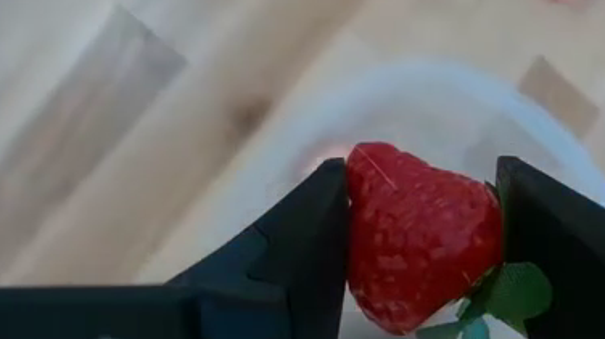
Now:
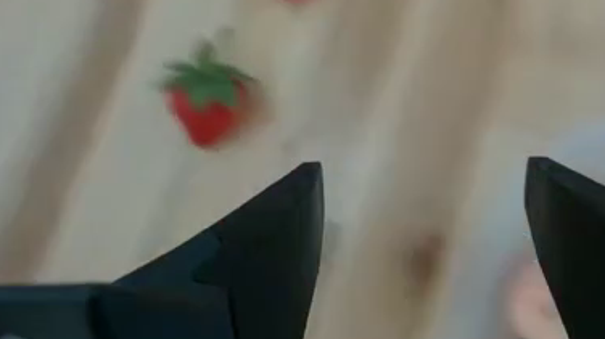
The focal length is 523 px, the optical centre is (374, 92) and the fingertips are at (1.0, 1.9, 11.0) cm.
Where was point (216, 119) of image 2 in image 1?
out of view
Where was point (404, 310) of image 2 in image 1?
[217, 148]
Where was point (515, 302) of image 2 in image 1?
[309, 164]
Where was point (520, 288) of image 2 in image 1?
[317, 156]
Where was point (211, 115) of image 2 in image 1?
out of view
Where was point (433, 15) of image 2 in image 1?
out of view
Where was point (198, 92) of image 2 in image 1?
out of view
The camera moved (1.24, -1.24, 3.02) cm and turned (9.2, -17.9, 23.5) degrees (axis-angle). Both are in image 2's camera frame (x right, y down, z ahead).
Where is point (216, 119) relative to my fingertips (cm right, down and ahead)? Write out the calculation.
Same point in image 1: out of view, so can't triangulate
Depth ≈ 21.9 cm
Right of the camera = (x − centre x) × depth / focal length = (216 − 374) × 21.9 / 523 = -6.6 cm
Down from the camera = (y − centre y) × depth / focal length = (119 − 92) × 21.9 / 523 = 1.1 cm
Offset = (right, down, depth) − fingertips = (-6.6, 1.1, 21.9) − (1.0, 1.9, 11.0) = (-7.6, -0.8, 10.9) cm
Between the fingers? no
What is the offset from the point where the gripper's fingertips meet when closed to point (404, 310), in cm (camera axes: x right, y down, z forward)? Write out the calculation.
Same point in image 1: (217, 148)
Lens distortion: small
Corrected for the turn = (217, 148) rotated by (-9.2, 17.9, -23.5) degrees = (430, 256)
Disparity in y = 256 − 310 = -54 px
Pixels from centre = 256 − 92 = 164 px
Depth = (focal length × move down − pixels from centre × move ahead) / disparity = (523 × (-1.24) − 164 × 3.02) / (-54) = (-648.52 − 495.28) / (-54) = -1143.8 / (-54) = 21.2 cm
Right of the camera = (x − centre x) × depth / focal length = (404 − 374) × 21.2 / 523 = 1.2 cm
Down from the camera = (y − centre y) × depth / focal length = (310 − 92) × 21.2 / 523 = 8.8 cm
Offset = (right, down, depth) − fingertips = (1.2, 8.8, 21.2) − (1.0, 1.9, 11.0) = (0.2, 6.9, 10.2) cm
Between the fingers? no
